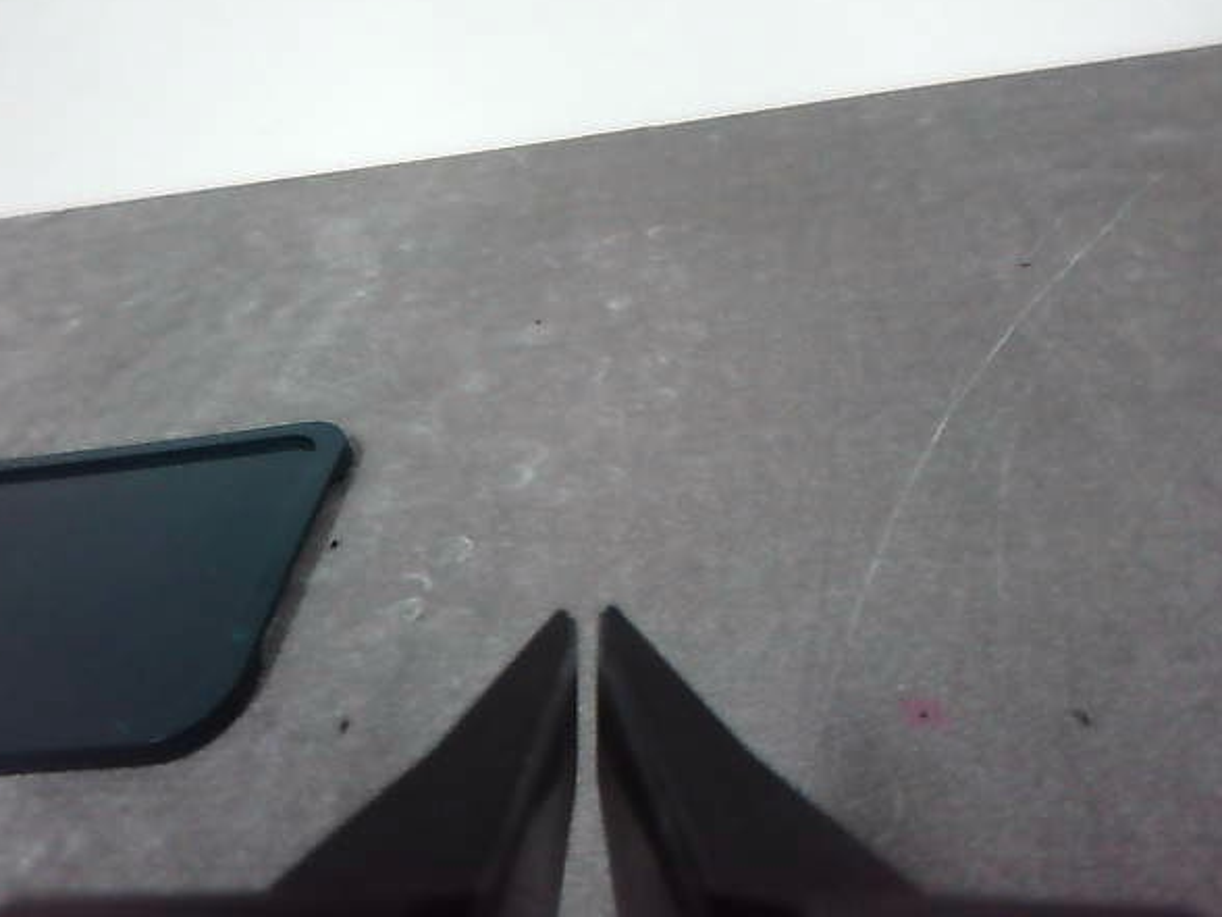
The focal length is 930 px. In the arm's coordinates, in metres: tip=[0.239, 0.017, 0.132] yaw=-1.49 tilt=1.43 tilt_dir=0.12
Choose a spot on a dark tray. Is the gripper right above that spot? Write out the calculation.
Dark tray: pixel (90, 593)
Spot straight below the gripper: below the picture
Gap right in the picture ≈ -0.201 m
Gap up in the picture ≈ 0.167 m
Picture right, in the arm's axes = (cos(yaw), sin(yaw)) = (cos(-1.49), sin(-1.49)) = (0.081, -0.997)
Picture up, in the arm's axes = (-sin(yaw), cos(yaw)) = (0.997, 0.081)
Move = gap right × picture right + gap up × picture up = -0.201 × (0.081, -0.997) + 0.167 × (0.997, 0.081) = (0.150, 0.214) m
New position = tip + move = (0.239, 0.017) + (0.150, 0.214) = (0.389, 0.231) m
Length of the move = √(0.150² + 0.214²) = 0.261 m
Lined up (within 0.02 m)? 0.261 ≥ 0.02, so no
